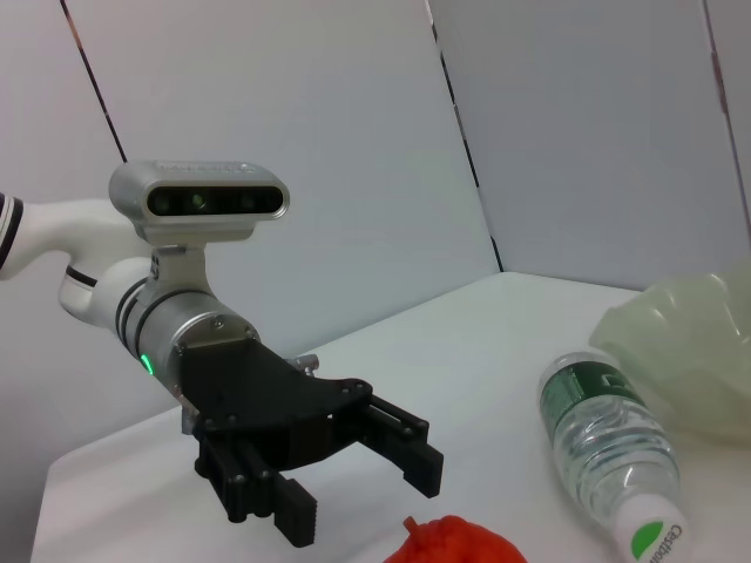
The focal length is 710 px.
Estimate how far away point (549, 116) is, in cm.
74.3
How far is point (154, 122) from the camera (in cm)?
76.1
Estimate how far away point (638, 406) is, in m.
0.385
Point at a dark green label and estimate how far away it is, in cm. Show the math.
Location: (587, 385)
Edges: (540, 409), (626, 377)
Apparent size = √((626 - 540)² + (409 - 377)²) = 92 px
True size ≈ 5.8 cm
Distance from the camera = focal length · true size / apparent size = 710 · 5.8 / 92 = 44.8 cm
